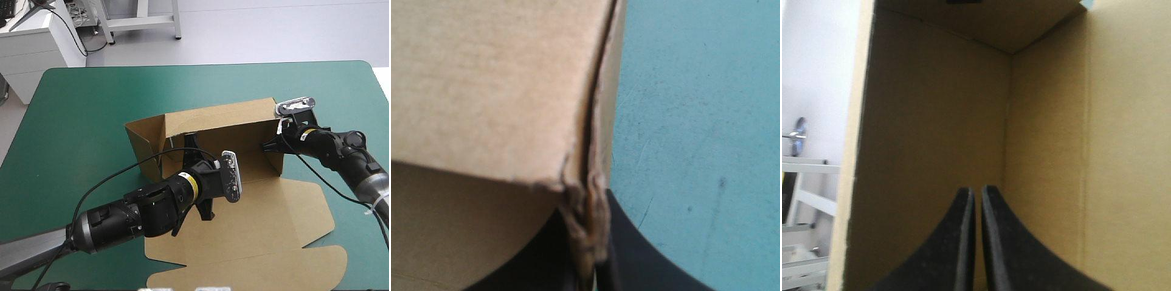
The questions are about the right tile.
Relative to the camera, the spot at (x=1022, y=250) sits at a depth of 0.073 metres.
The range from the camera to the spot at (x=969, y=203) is 0.100 metres.
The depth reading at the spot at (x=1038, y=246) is 0.076 metres.
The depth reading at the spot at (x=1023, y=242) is 0.077 metres.
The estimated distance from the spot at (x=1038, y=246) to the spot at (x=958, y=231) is 0.022 metres.
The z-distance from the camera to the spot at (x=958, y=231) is 0.083 metres.
